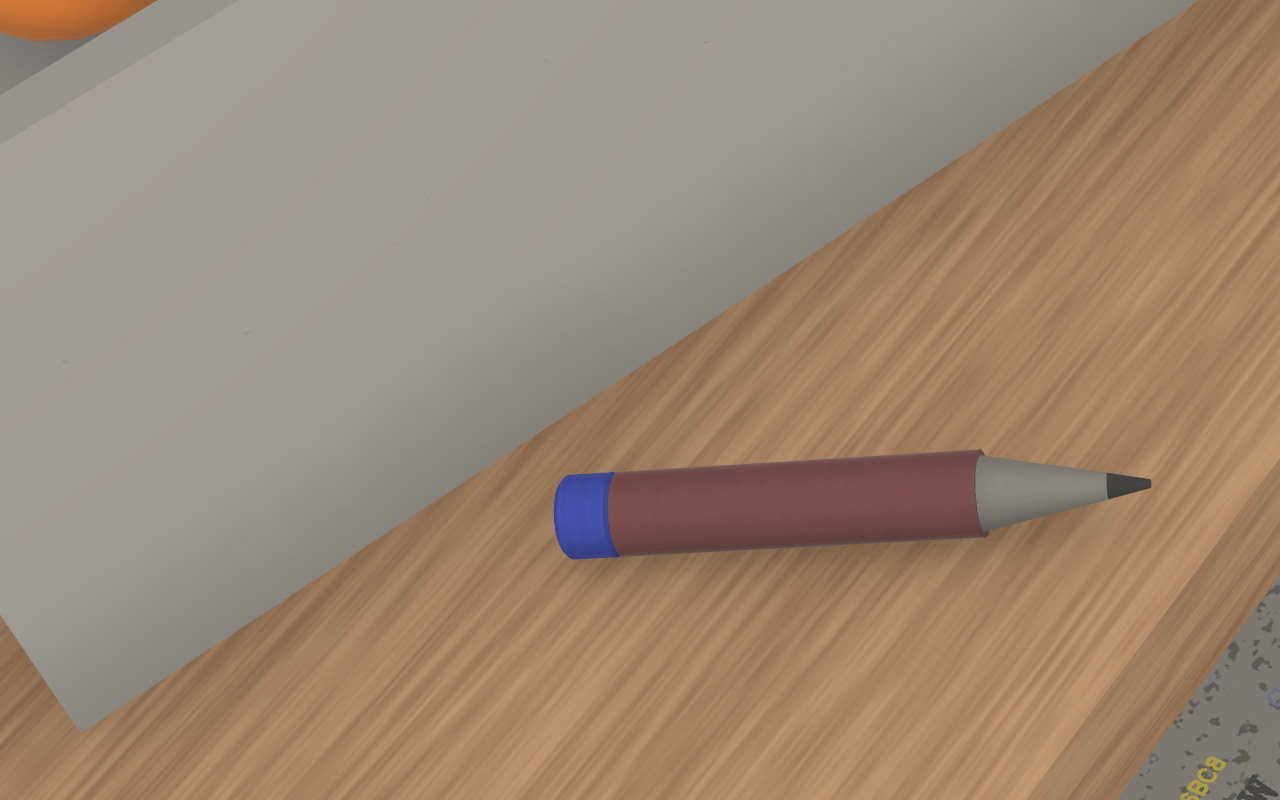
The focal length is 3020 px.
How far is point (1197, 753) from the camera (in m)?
1.607
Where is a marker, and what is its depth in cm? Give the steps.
Location: (816, 502)
Edges: (554, 516), (1151, 484)
Size in pixels = sqrt((1151 - 554)^2 + (516 - 484)^2) = 598 px
Physical size: about 10.5 cm
Distance from the camera = focal length * physical size / size in pixels = 3020 * 10.5 / 598 = 53.0 cm
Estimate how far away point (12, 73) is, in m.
0.692
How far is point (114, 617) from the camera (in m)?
0.542
